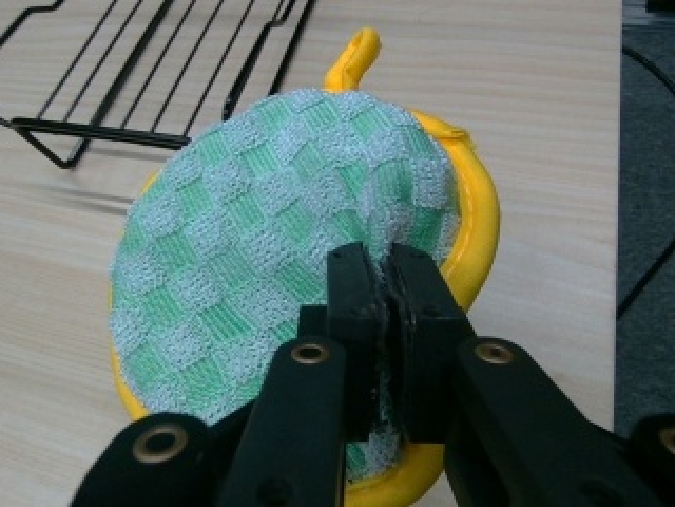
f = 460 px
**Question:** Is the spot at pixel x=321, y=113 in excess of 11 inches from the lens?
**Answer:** No

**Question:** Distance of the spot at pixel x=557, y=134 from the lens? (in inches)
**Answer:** 9.0

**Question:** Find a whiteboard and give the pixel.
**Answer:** Whiteboard not found

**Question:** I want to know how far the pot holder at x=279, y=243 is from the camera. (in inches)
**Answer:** 4.5

